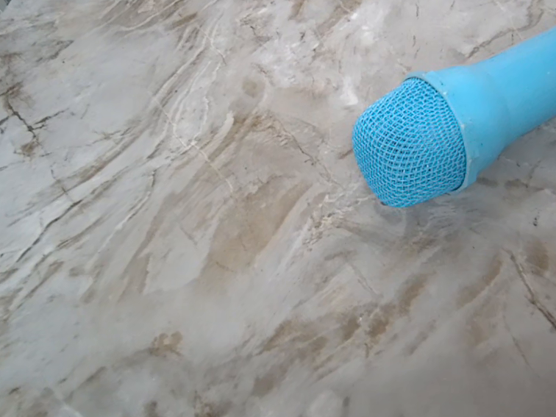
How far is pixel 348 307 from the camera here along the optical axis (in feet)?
0.623

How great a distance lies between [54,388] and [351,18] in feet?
0.790

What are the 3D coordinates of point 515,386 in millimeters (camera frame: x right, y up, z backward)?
(80, -57, -157)

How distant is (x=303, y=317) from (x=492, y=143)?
0.097 m

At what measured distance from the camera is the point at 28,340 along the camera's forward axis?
0.221 meters

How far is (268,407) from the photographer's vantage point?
176mm

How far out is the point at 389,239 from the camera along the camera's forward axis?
0.665 ft

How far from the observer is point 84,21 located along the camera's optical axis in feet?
1.244

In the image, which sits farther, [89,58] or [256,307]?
[89,58]

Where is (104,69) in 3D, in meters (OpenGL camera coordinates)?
(-0.106, 0.081, -0.332)

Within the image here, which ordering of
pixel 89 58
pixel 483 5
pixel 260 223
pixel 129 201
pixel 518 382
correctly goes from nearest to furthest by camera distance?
pixel 518 382 < pixel 260 223 < pixel 129 201 < pixel 483 5 < pixel 89 58

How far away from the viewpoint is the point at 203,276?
0.217 meters

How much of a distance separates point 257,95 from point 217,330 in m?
0.131

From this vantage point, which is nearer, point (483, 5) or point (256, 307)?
point (256, 307)

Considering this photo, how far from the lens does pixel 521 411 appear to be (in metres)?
0.152

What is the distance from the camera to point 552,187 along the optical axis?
19.7 cm

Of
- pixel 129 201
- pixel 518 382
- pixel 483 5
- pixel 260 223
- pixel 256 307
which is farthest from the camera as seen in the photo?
pixel 483 5

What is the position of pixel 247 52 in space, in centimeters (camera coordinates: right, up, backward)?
(-1.7, 8.8, -30.8)

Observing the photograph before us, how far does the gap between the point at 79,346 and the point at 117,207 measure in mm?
67

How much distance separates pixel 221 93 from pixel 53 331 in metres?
0.142

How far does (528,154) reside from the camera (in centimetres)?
20.9

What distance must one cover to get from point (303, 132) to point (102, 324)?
12.3 cm

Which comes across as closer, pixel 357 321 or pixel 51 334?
pixel 357 321
